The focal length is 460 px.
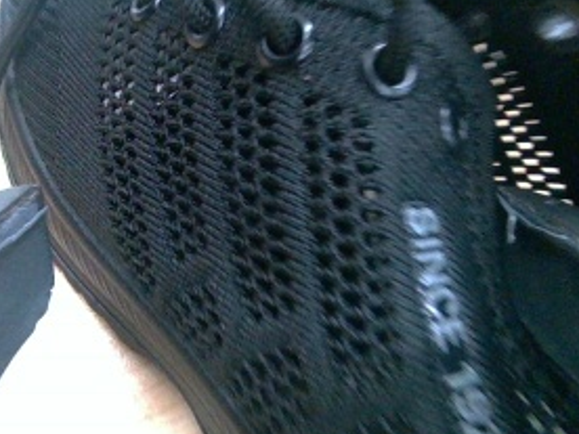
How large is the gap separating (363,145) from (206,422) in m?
0.068

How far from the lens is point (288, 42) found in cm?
7.9

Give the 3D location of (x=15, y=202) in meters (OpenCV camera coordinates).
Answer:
(-0.050, -0.003, 0.078)

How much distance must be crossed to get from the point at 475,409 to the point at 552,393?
0.011m

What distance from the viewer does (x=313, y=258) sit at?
78mm

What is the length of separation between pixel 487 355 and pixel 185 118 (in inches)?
2.65

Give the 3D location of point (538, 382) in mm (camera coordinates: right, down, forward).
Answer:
(36, 24, 71)

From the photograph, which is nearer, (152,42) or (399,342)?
(399,342)

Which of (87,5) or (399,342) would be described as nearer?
(399,342)

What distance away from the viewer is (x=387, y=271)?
7.4 centimetres

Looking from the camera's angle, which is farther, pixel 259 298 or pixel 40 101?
pixel 40 101

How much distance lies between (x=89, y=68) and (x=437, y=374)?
0.318 ft

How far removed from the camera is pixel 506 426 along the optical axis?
7.5 cm

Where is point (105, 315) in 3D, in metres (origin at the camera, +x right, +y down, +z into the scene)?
(-0.050, 0.027, 0.120)

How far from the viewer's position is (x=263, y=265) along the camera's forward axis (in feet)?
0.272

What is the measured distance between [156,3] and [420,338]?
0.270ft

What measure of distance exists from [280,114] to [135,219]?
1.58 inches

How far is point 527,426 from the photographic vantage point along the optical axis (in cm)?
6.9

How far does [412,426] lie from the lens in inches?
2.90

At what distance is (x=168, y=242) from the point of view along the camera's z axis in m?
0.092

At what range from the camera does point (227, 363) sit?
87 millimetres
